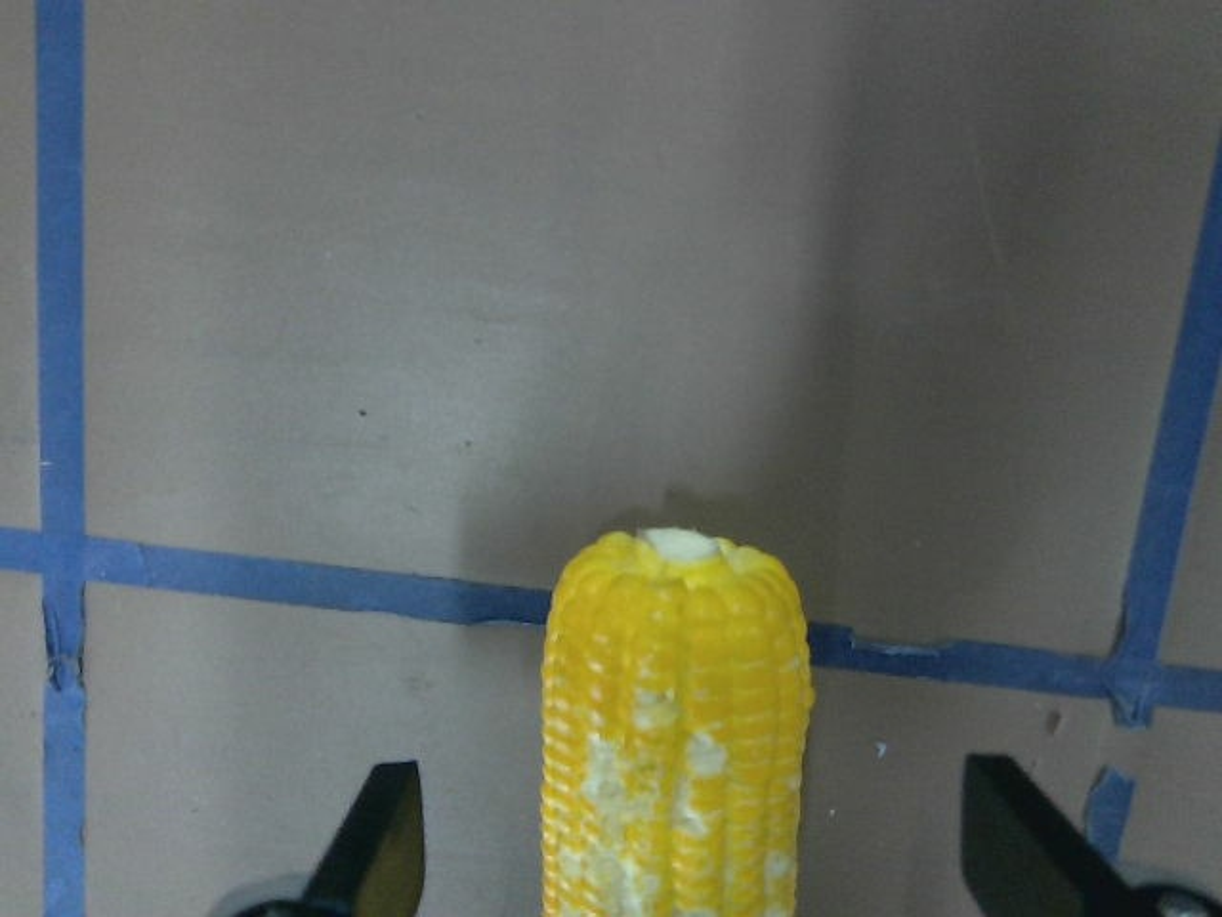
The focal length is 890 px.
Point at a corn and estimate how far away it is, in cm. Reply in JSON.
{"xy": [676, 658], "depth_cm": 14.6}
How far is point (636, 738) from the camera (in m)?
0.148
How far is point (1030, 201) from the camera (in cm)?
17.6
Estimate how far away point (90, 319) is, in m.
0.186
